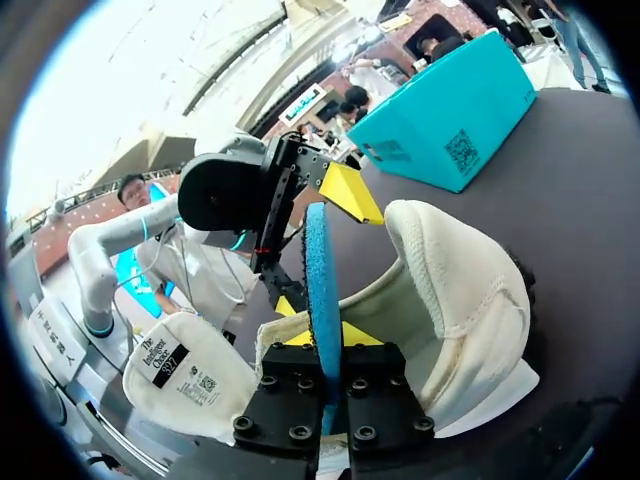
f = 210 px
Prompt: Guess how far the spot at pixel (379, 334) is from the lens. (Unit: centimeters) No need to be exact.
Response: 12cm

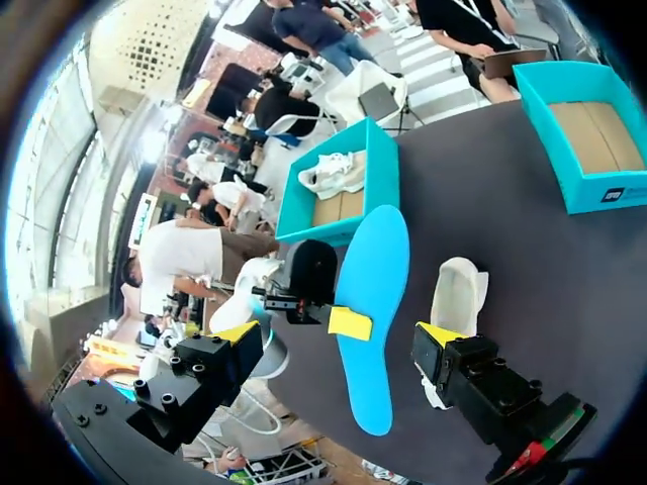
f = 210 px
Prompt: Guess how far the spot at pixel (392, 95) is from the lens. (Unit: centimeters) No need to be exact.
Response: 118cm

